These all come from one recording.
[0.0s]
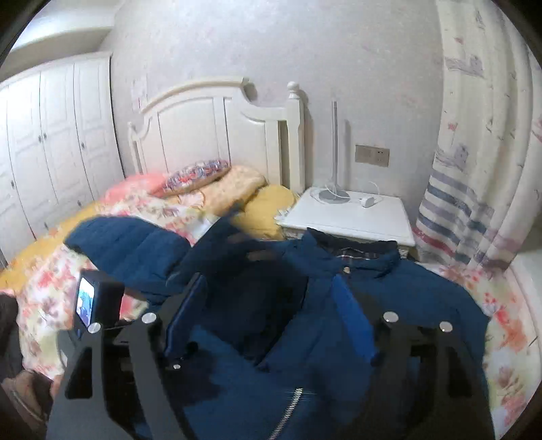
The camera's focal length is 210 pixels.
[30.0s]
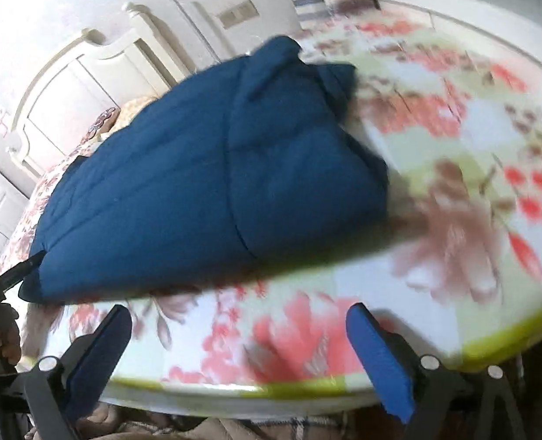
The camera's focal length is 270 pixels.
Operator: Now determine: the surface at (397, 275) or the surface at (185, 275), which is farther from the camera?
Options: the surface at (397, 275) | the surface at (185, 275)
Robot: the surface at (185, 275)
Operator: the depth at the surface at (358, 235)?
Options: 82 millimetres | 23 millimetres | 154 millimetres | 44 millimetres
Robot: 154 millimetres
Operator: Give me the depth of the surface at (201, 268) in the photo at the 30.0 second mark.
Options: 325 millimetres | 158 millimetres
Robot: 158 millimetres
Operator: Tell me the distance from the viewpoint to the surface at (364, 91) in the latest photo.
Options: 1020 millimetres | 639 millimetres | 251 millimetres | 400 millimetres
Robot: 251 millimetres
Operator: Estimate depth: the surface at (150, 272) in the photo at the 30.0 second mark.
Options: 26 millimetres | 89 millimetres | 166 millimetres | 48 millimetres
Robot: 166 millimetres
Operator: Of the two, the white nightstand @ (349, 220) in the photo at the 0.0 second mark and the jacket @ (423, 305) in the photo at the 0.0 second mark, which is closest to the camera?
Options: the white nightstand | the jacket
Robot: the jacket
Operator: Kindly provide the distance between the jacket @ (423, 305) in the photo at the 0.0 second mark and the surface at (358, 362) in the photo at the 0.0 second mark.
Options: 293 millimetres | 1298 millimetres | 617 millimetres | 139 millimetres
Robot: 139 millimetres
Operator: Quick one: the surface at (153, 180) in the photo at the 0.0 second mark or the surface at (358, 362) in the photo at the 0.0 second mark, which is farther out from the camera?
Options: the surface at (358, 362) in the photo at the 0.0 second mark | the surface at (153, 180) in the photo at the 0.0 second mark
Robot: the surface at (153, 180) in the photo at the 0.0 second mark
